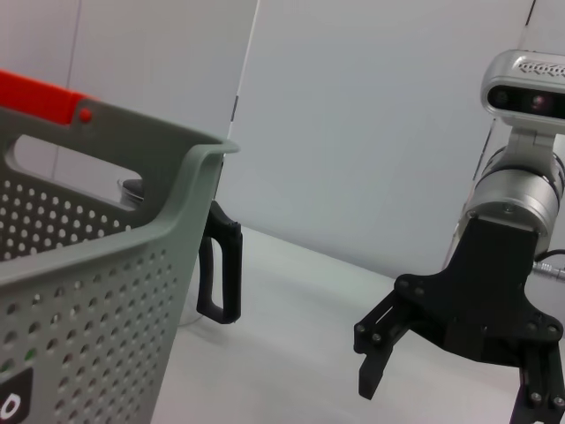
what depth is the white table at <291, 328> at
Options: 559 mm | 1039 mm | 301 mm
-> 559 mm
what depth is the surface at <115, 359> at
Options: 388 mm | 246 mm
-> 246 mm
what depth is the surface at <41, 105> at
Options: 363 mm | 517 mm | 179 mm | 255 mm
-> 363 mm
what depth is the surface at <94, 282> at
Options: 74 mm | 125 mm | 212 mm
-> 212 mm
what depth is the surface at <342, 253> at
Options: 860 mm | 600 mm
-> 860 mm
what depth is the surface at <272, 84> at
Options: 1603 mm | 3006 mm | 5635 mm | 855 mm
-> 855 mm
